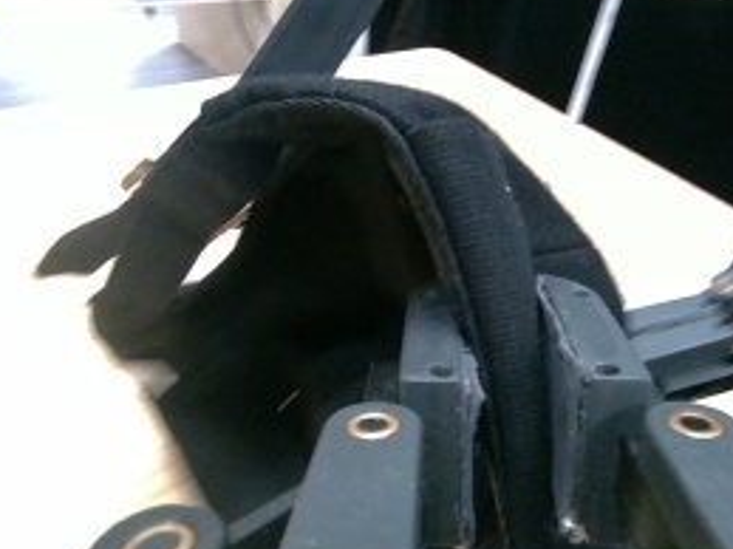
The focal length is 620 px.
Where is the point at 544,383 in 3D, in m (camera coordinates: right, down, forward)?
(0.027, 0.016, 0.090)

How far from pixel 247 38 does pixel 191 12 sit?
34.7cm

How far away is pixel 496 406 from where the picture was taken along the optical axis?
0.09m

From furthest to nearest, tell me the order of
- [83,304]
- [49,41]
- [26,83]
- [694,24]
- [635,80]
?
[49,41], [26,83], [635,80], [694,24], [83,304]

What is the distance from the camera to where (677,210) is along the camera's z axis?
1.663ft

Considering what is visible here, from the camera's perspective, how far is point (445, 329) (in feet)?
0.30

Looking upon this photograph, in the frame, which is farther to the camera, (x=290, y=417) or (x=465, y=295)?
(x=290, y=417)

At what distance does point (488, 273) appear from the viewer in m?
0.09

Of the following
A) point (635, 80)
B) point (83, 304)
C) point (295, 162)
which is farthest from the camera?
point (635, 80)

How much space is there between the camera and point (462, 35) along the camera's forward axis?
4.667ft

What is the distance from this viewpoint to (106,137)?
1.569 feet

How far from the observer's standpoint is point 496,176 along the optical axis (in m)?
0.09

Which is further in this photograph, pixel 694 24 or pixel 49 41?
pixel 49 41

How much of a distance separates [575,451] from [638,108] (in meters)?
1.18

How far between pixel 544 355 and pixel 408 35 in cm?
160.3

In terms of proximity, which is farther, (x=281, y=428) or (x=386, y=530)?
(x=281, y=428)

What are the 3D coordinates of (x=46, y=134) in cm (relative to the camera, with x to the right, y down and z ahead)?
(-22.8, -10.0, 47.2)

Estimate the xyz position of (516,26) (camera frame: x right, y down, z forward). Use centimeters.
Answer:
(31.9, -52.3, 128.4)

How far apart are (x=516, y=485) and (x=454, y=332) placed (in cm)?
2.5

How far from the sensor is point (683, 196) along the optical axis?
0.53 metres

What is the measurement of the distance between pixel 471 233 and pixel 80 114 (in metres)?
0.49

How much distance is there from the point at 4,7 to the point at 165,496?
1441 millimetres

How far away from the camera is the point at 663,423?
65 mm
